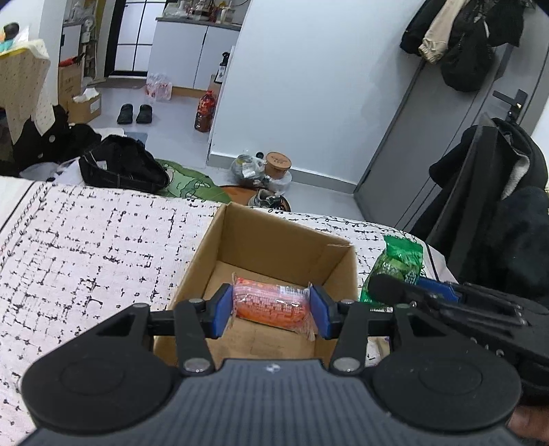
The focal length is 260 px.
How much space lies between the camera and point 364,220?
4.725 feet

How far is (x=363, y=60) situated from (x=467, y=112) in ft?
1.877

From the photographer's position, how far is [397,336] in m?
0.073

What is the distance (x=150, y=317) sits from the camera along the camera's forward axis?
0.087 m

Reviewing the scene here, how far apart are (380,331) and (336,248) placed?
0.199m

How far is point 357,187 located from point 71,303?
159.4 centimetres

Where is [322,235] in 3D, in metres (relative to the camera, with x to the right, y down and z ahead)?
(0.056, 0.008, 0.281)

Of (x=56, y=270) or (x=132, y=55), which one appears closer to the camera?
(x=56, y=270)

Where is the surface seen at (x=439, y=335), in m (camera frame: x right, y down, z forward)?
(0.058, 0.037, 0.069)

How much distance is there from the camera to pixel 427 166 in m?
1.008

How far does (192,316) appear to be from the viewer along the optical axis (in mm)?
86

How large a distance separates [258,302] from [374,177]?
1.455 m

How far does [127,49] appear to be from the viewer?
2.007 m

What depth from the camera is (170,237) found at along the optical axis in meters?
0.347

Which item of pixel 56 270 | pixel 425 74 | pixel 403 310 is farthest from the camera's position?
pixel 425 74

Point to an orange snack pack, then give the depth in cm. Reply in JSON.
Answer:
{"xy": [269, 303], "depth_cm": 14.0}

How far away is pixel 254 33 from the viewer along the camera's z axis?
0.909m

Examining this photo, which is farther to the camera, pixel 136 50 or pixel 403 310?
pixel 136 50

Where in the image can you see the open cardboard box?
(213,240)
